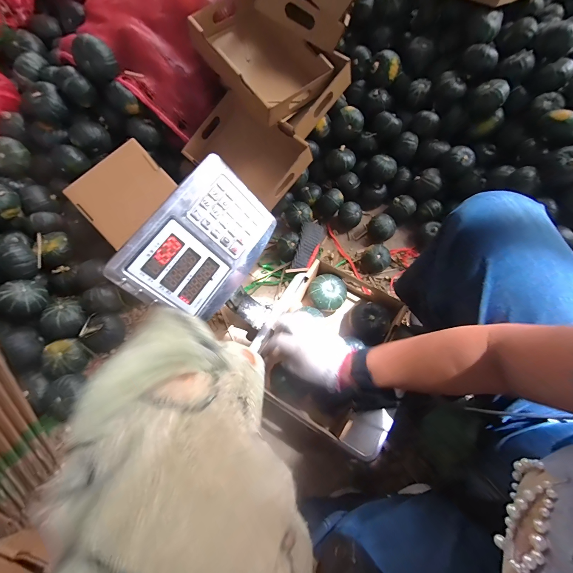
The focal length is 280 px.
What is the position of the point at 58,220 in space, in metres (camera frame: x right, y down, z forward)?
(-0.628, -0.182, 0.767)

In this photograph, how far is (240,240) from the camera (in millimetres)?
465

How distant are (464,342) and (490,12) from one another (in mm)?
826

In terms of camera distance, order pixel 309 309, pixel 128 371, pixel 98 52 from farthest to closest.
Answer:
pixel 98 52 → pixel 309 309 → pixel 128 371

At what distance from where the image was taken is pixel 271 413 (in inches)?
25.93

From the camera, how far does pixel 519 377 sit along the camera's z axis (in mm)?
287

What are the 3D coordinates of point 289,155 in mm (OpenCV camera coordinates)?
(8, -341, 729)

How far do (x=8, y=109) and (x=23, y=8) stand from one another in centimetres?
33.4

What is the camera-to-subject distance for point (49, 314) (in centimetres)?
66.9

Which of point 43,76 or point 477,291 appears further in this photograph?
point 43,76

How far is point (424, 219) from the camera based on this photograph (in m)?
0.776

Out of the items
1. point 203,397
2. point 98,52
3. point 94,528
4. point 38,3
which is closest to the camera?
point 94,528

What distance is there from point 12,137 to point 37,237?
293 millimetres

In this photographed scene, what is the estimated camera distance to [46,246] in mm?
714

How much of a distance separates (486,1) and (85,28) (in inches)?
40.09

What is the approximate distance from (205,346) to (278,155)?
646mm

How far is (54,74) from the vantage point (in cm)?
72.4

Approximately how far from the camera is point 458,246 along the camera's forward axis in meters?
0.379

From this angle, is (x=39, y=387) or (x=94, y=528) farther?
(x=39, y=387)

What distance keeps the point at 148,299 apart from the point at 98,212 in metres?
0.430

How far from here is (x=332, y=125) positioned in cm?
77.7

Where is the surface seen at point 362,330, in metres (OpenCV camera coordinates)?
(0.157, 0.092, 0.575)

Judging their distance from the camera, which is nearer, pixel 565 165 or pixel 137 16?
pixel 565 165
